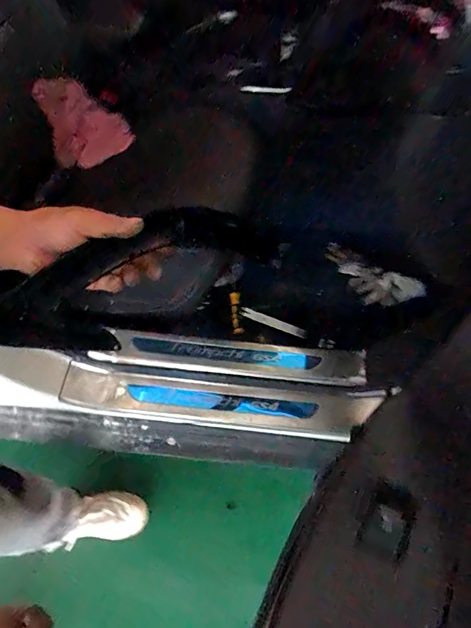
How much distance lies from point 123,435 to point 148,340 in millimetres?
216

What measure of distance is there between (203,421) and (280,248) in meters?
0.45

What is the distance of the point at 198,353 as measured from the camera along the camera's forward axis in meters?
0.81

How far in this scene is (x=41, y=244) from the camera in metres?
0.38

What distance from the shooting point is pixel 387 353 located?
0.85m

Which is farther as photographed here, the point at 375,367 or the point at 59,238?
the point at 375,367

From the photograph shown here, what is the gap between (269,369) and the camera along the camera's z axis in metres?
0.78

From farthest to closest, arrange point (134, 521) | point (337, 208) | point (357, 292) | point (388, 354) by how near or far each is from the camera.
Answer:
point (134, 521) > point (388, 354) > point (357, 292) > point (337, 208)

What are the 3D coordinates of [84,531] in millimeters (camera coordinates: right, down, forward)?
(-373, 539, 924)

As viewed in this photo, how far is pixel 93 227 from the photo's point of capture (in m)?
0.37

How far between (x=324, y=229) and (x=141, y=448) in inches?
25.11

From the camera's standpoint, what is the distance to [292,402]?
783mm

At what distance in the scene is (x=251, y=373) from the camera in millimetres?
778

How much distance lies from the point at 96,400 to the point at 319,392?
459mm

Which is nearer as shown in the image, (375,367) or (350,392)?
(350,392)

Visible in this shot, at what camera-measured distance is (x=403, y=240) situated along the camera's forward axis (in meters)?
0.43

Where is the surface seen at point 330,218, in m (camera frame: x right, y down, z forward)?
(0.096, -0.096, 0.376)

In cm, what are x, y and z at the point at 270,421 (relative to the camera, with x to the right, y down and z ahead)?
(7.3, 22.3, 77.3)

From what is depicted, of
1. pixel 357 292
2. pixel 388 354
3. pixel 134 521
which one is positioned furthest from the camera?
pixel 134 521

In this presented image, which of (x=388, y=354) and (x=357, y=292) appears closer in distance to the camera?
(x=357, y=292)

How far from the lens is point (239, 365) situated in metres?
0.79

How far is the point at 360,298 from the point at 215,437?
1.393 feet

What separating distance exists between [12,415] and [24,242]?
0.58 metres
